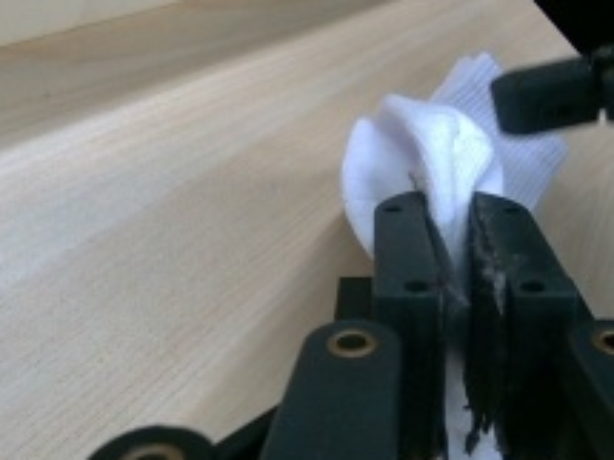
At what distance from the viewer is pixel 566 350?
66 mm

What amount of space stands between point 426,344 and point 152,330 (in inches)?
4.86

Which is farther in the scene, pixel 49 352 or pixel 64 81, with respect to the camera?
pixel 64 81

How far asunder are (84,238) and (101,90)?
0.055 meters

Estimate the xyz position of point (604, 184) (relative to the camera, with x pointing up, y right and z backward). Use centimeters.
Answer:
(2.8, 18.6, -36.5)

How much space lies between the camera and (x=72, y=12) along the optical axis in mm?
203

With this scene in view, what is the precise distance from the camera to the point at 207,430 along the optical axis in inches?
7.08

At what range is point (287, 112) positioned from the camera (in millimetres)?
253

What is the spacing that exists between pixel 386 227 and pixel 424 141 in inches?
1.13

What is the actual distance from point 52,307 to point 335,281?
0.091m

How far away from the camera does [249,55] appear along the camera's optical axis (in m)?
0.257

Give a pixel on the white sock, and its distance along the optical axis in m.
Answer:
[435,152], 0.114 m

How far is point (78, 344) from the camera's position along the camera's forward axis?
175 millimetres

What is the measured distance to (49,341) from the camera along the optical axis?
17.2cm

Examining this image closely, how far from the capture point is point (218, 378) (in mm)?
188

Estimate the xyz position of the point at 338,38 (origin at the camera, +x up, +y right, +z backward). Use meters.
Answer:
(0.091, 0.015, -0.291)

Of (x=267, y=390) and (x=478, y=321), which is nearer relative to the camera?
(x=478, y=321)

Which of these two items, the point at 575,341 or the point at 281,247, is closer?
the point at 575,341
